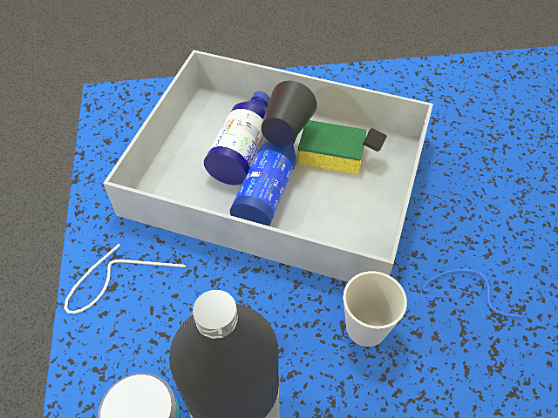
**Question:** What depth does the camera see the bottle seen at column 265, row 184 at?
**Answer:** The bottle seen at column 265, row 184 appears at a camera distance of 77.0 cm.

**Question:** For this image, is the point at column 374, row 193 less than 40 cm away from the camera?
**Answer:** no

**Question:** Could you estimate how far the point at column 123, row 330 is from the camera?
**Answer:** The camera's distance to the point at column 123, row 330 comes out to 70.9 cm.

**Question:** Could you estimate how far the cup seen at column 372, row 306 is from the camera?
**Answer:** The cup seen at column 372, row 306 has a depth from the camera of 71.2 cm.

